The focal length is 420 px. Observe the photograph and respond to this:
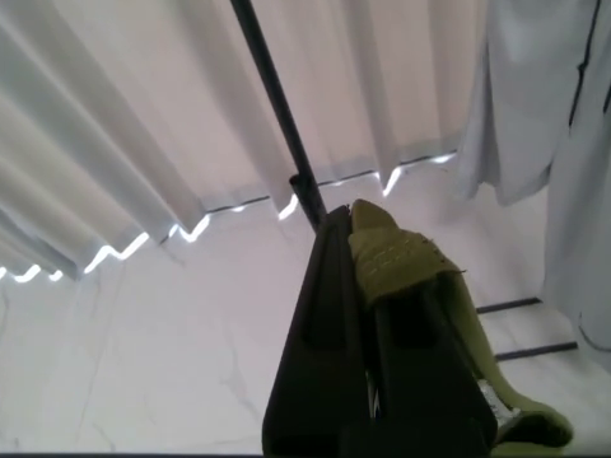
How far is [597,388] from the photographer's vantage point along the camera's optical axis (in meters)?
0.977

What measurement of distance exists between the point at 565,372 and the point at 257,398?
83.4 cm

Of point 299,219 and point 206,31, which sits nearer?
point 206,31

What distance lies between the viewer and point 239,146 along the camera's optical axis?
4.467 feet

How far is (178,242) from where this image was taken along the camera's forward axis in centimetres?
167.9

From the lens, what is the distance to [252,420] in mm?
1179

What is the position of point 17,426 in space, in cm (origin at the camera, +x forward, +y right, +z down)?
(139.8, -97.0, 66.8)

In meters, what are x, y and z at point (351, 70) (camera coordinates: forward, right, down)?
(1.189, 0.137, -0.459)

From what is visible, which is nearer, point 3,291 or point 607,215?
point 607,215

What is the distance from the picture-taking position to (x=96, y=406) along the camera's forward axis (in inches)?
53.48

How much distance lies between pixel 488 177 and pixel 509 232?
1.727ft

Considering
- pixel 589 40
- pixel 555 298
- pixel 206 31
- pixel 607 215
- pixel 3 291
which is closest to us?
pixel 589 40

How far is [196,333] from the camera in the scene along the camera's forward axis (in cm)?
140.6

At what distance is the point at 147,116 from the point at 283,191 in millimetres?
532

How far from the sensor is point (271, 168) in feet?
4.842

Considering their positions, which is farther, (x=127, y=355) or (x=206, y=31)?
(x=127, y=355)

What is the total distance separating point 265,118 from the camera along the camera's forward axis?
4.539 feet

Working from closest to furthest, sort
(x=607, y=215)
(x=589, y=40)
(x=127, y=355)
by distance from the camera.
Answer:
(x=589, y=40), (x=607, y=215), (x=127, y=355)

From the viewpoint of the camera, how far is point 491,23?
57.4 centimetres

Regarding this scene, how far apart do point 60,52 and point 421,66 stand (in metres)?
1.026

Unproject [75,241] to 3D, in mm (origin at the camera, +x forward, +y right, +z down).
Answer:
(1682, -926, 49)

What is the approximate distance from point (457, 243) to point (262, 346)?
70.7 centimetres

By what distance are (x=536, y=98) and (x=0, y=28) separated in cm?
123.2
